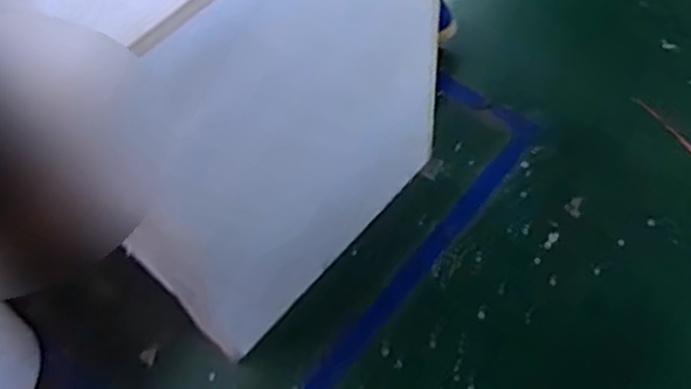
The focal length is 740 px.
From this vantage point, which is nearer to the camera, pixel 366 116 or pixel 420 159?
pixel 366 116

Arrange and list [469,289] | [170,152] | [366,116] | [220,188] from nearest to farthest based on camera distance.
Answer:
1. [170,152]
2. [220,188]
3. [366,116]
4. [469,289]

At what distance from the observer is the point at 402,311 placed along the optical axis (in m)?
1.581

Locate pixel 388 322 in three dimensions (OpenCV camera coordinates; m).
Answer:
(0.092, 0.263, 1.573)

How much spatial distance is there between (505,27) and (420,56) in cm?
78.6

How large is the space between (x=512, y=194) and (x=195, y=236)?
793mm

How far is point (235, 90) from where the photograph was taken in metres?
1.022

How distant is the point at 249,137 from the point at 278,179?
172 mm

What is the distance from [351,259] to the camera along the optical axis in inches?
64.40

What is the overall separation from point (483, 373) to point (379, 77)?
65.7cm

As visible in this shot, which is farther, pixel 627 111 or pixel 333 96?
pixel 627 111

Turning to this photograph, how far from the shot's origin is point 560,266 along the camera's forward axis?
1625mm

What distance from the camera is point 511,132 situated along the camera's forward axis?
1770 mm

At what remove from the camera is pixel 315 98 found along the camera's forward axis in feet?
3.913

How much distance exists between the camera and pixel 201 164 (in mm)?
1085

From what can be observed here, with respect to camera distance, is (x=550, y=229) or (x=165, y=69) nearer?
(x=165, y=69)

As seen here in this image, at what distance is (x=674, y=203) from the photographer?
1659mm

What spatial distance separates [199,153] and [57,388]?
29.77 inches

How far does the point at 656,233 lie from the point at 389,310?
62.4 cm

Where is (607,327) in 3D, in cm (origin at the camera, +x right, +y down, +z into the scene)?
(55.5, 28.0, 157.4)

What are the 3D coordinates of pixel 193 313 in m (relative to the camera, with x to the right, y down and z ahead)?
(-0.268, 0.208, 1.371)

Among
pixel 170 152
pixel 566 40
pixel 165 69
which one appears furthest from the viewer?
pixel 566 40

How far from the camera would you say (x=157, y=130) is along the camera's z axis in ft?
3.146
